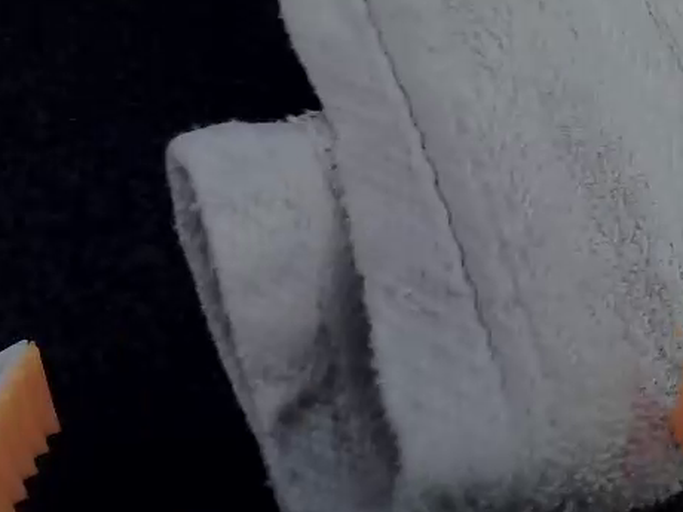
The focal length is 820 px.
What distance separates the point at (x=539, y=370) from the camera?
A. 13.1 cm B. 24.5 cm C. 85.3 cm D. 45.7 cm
A

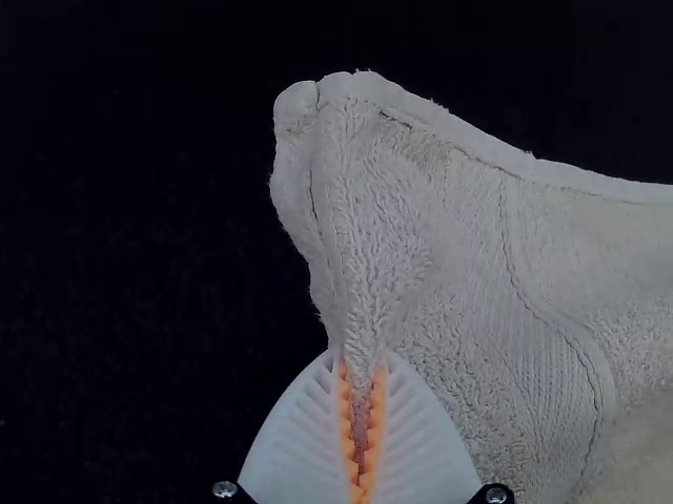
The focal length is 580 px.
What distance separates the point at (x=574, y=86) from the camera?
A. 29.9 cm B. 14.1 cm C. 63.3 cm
A

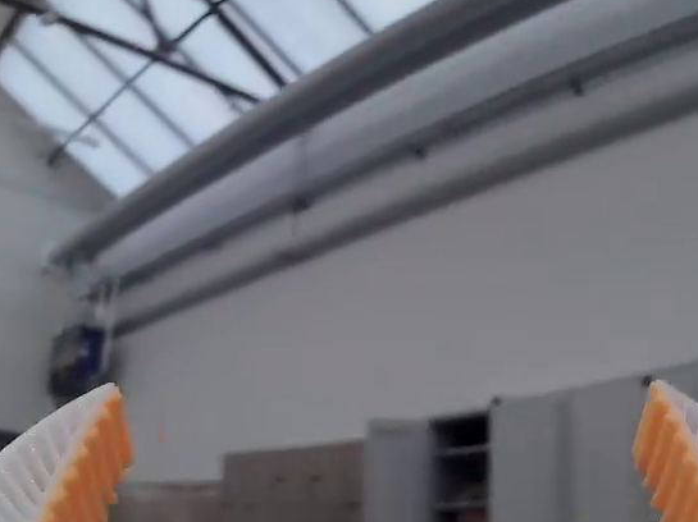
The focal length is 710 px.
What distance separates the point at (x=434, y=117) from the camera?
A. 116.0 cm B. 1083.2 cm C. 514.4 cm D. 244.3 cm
C

